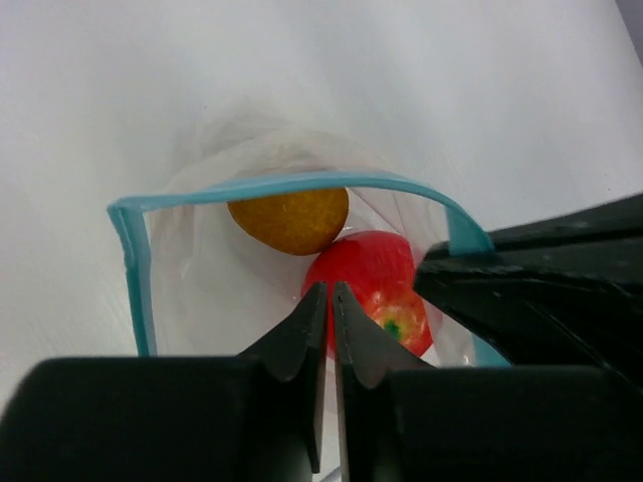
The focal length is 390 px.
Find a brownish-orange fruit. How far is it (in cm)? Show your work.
Location: (297, 223)
Endpoints: (244, 230), (346, 218)
Apparent size = sqrt((346 - 244)**2 + (230 - 218)**2) = 103 px
Physical size ~ 5.6 cm
Distance from the camera = focal length * physical size / apparent size = 390 * 5.6 / 103 = 21.2 cm
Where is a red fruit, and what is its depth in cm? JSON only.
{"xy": [372, 260], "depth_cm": 21.0}
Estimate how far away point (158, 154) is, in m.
0.23
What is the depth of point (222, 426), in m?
0.03
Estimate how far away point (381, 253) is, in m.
0.21
